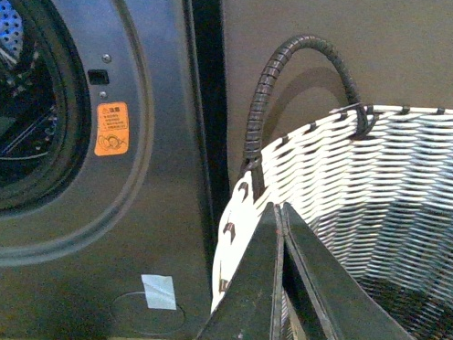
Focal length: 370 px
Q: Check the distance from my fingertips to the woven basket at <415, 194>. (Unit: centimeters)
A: 34.7
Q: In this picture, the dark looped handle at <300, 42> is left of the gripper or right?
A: right
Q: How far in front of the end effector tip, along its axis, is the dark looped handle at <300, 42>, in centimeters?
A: 20.1
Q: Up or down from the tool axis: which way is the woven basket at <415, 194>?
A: down
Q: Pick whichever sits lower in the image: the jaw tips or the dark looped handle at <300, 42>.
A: the jaw tips
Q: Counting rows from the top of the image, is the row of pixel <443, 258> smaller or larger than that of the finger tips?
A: larger
